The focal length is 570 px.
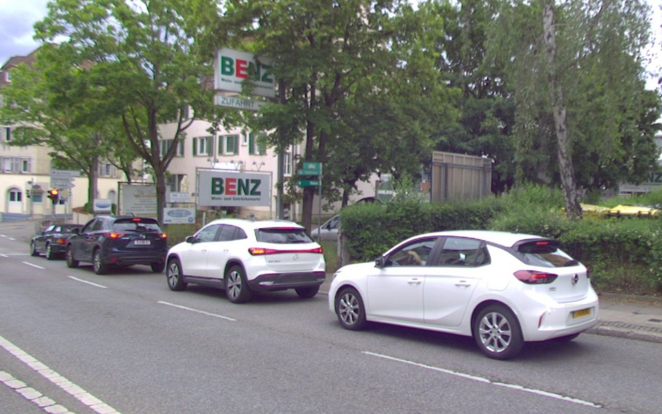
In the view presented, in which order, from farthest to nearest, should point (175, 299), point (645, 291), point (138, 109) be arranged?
point (138, 109), point (175, 299), point (645, 291)

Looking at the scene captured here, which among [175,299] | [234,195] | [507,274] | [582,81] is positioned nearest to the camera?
[507,274]

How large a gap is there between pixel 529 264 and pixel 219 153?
40281 mm

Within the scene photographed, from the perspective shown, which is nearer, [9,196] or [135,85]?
[135,85]

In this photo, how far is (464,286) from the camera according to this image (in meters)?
6.66

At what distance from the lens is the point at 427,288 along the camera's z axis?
7.08m

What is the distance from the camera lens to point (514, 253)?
6.40m

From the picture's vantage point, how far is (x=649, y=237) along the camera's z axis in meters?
9.16

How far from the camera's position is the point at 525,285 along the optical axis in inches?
239

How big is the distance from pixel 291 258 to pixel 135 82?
14.4m

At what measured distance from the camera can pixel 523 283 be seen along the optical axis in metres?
6.09

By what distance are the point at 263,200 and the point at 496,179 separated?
14976 millimetres

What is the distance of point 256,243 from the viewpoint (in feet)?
36.1

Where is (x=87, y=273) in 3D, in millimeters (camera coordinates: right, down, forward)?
(-6785, 1831, 17258)

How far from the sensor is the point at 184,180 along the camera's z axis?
138 ft

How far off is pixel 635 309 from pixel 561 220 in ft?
8.08

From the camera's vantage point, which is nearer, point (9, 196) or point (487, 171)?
point (487, 171)

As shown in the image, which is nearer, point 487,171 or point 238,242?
point 238,242

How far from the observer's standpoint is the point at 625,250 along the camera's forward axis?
9787 mm

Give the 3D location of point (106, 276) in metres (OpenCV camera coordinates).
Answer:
(-5.98, 1.83, 16.41)

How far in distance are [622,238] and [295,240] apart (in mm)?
6111

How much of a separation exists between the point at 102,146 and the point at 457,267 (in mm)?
38239

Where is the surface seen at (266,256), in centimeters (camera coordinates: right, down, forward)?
(-117, 90, 1091)
